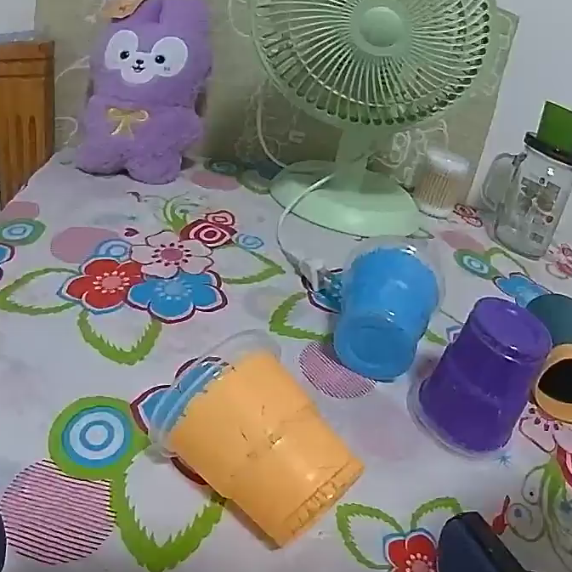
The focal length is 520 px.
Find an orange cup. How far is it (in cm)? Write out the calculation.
Location: (237, 418)
Edge pixels: (207, 483), (307, 395)
Size in the image = √((307 − 207)² + (483 − 395)²) = 133 px
Actual size ≈ 5.8 cm
Depth = focal length × actual size / size in the image = 520 × 5.8 / 133 = 22.7 cm
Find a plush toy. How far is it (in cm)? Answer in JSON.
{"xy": [152, 58], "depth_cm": 48.5}
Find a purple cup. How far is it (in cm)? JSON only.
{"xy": [473, 399], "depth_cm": 27.1}
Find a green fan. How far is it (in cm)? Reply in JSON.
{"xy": [370, 8], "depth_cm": 33.5}
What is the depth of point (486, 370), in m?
0.26
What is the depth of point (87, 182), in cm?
53.4
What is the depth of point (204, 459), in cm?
22.5
